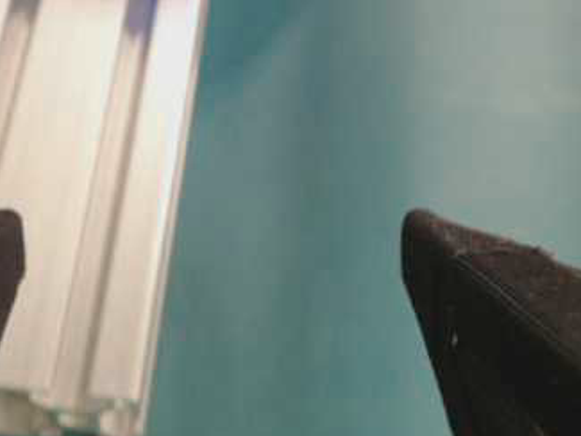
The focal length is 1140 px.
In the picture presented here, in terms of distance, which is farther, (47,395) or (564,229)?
(564,229)

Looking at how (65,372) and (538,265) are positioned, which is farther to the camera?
(65,372)

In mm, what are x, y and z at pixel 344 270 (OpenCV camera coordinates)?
(14, 13, 291)

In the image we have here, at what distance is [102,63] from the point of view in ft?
0.95

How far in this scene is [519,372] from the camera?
122mm

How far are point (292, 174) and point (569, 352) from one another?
199 millimetres

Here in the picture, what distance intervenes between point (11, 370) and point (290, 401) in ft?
0.22

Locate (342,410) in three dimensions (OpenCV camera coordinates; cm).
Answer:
(1.2, 4.5, 27.1)

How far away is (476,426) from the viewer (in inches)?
5.50

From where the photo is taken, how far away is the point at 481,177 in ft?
1.02

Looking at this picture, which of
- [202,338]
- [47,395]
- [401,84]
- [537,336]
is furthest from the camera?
[401,84]

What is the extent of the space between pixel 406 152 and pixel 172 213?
0.07 m

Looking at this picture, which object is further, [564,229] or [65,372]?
[564,229]

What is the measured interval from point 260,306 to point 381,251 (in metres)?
0.04

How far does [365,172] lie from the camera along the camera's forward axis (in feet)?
1.01

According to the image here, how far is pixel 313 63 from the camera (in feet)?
1.07

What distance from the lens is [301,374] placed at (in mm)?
275

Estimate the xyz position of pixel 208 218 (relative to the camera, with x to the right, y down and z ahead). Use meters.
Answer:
(-0.021, 0.000, 0.295)

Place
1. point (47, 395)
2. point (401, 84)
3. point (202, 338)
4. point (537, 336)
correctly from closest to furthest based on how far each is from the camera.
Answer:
point (537, 336) → point (47, 395) → point (202, 338) → point (401, 84)

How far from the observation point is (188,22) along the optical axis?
0.980 ft

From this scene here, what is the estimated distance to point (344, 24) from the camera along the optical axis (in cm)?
33.4

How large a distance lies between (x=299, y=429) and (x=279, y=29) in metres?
0.12

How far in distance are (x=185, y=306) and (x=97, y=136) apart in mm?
47
